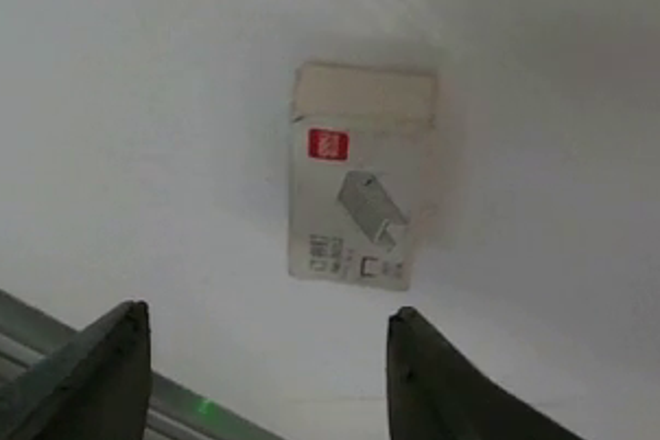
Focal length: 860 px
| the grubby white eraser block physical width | 3 centimetres |
